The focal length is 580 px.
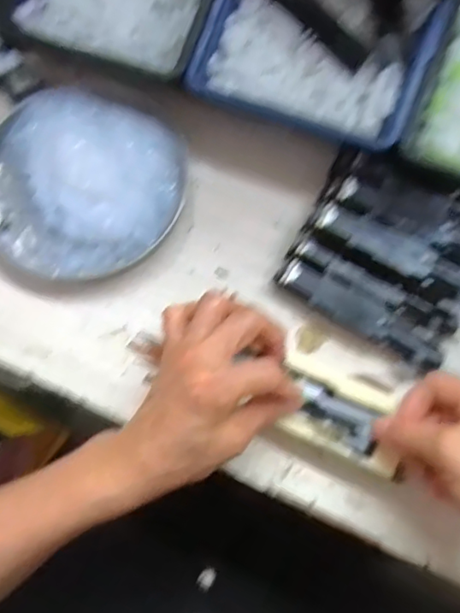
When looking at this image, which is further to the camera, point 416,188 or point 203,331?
point 416,188

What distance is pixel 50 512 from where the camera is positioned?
31.9cm

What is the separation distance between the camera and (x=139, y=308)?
0.399 metres

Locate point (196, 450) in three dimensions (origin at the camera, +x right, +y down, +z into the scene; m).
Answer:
(-0.018, 0.077, 0.313)

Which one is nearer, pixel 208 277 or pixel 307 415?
pixel 307 415

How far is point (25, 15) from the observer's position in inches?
16.05

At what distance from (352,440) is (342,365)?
54mm

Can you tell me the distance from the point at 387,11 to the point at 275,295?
20.1cm

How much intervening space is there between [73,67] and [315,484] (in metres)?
0.336

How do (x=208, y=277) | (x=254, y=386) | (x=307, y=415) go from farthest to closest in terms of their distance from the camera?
(x=208, y=277) > (x=307, y=415) > (x=254, y=386)

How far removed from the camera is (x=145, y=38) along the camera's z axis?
0.423m

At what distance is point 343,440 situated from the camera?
357mm

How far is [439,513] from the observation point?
1.198ft

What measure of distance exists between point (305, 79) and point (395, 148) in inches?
3.01

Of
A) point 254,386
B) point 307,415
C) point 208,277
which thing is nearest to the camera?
point 254,386

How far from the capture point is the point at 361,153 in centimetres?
38.3

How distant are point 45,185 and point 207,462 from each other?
22.2 centimetres

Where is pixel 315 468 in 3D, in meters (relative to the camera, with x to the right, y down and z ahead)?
(0.054, 0.103, 0.373)

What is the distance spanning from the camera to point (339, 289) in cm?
38.3

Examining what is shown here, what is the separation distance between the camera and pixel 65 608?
0.320m

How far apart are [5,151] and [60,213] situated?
0.068 m

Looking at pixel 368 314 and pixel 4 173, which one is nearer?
pixel 368 314

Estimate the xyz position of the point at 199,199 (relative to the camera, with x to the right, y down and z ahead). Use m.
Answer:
(-0.022, -0.077, 0.415)
